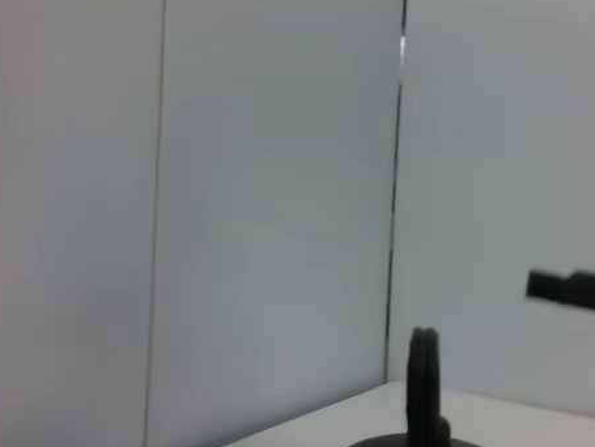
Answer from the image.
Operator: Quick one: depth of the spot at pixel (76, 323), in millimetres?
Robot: 572 millimetres
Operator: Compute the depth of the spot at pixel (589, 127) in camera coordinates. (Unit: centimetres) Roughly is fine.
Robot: 86 centimetres
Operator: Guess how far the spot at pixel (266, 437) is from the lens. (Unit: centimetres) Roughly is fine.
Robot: 75 centimetres
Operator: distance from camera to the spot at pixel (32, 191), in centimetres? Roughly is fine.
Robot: 53 centimetres
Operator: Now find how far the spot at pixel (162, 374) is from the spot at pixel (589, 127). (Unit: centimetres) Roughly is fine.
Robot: 52 centimetres
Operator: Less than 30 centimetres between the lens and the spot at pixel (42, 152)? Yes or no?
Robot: no
